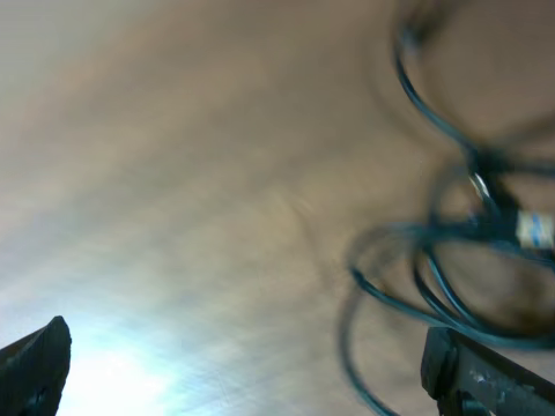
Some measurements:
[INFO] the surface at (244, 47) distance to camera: 13.6 in.
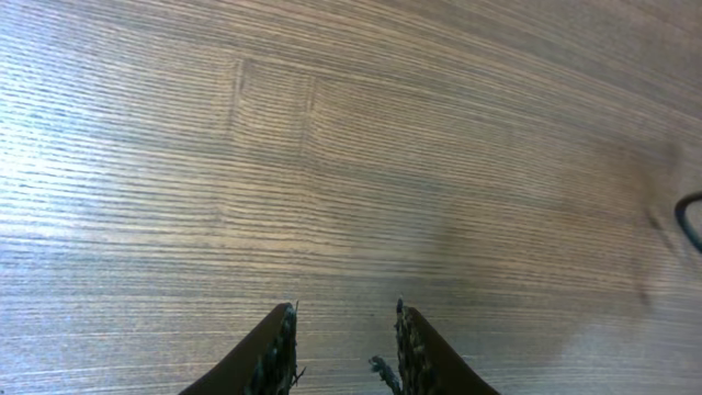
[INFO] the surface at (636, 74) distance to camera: 10.7 in.
